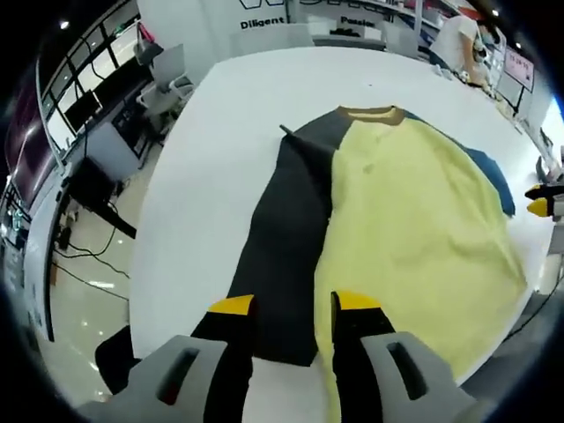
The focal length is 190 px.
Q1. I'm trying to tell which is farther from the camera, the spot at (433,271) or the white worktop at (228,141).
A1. white worktop at (228,141)

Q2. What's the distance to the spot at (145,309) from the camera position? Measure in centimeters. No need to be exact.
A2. 15

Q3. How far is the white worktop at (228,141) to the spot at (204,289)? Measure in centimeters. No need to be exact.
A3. 22

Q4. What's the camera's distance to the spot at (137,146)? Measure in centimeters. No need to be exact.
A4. 136

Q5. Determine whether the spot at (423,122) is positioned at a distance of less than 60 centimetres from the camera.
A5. yes

